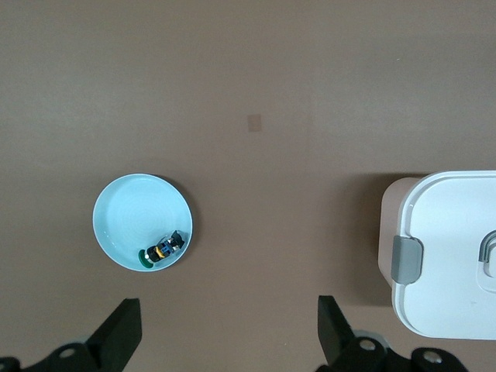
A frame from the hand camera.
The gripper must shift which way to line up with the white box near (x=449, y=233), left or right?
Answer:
Right.
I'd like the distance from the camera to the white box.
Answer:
38.9cm.
